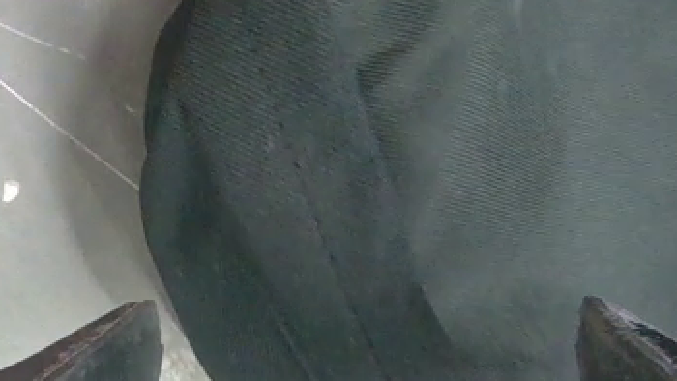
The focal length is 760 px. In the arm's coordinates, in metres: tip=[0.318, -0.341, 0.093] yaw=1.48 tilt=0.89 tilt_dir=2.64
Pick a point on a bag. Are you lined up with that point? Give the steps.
Bag: pixel (540, 33)
Going straight down, the gripper lands at: (341, 310)
Gap right in the image ≈ 0.073 m
Gap up in the image ≈ 0.067 m
Image right, in the arm's axes = (cos(yaw), sin(yaw)) = (cos(1.48), sin(1.48)) = (0.091, 0.996)
Image up, in the arm's axes = (-sin(yaw), cos(yaw)) = (-0.996, 0.091)
Move = gap right * image right + gap up * image up = 0.073 * (0.091, 0.996) + 0.067 * (-0.996, 0.091) = (-0.060, 0.079) m
Target = tip + move = (0.318, -0.341) + (-0.060, 0.079) = (0.258, -0.262) m
Length of the move = sqrt((-0.060)^2 + 0.079^2) = 0.099 m
Lined up (within 0.02 m)? 0.099 >= 0.02, so no
